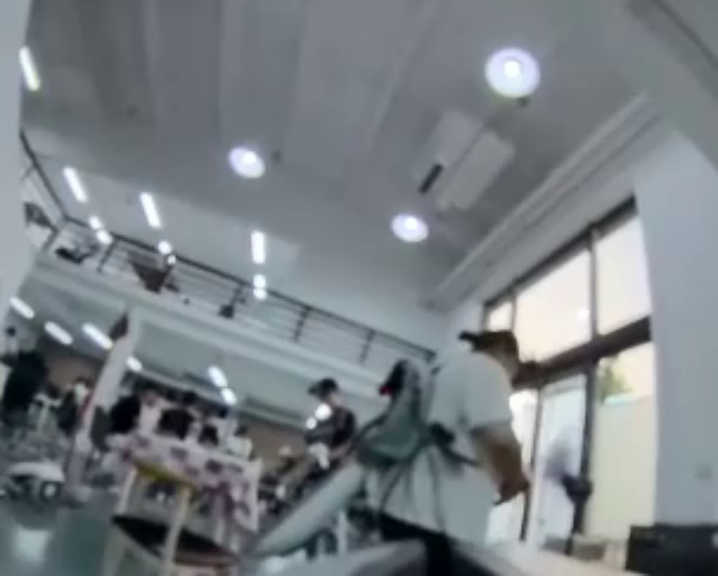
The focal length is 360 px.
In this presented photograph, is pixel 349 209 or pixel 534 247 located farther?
pixel 349 209

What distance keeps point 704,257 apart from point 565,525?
8.689 ft

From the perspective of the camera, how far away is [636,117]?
299.7 cm

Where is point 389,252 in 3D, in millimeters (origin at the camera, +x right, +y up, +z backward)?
(597, 714, -7169)

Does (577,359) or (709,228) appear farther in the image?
(577,359)

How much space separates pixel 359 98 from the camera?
525.2 centimetres

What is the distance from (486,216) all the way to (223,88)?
4.90 meters

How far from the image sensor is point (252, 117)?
6.09 meters

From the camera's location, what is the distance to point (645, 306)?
8.813 ft

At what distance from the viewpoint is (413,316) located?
6922 mm

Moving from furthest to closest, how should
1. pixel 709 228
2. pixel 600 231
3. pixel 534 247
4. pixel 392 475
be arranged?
pixel 534 247 > pixel 600 231 > pixel 709 228 > pixel 392 475

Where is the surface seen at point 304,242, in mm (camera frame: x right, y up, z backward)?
(-1014, 843, -6855)

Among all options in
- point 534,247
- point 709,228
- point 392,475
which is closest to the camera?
point 392,475

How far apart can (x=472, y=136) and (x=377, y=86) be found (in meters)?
1.58

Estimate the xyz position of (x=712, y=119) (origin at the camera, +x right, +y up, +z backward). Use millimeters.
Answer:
(1404, 822, -1033)

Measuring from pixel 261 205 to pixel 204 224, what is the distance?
44.75 inches

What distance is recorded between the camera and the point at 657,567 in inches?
33.68

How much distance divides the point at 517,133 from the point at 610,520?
491.6 cm

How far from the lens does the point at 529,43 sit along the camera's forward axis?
3.72 meters

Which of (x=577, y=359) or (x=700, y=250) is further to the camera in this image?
(x=577, y=359)

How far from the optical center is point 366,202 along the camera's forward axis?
6.84 meters

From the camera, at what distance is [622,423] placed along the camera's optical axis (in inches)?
95.84

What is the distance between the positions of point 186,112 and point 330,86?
290.1 centimetres
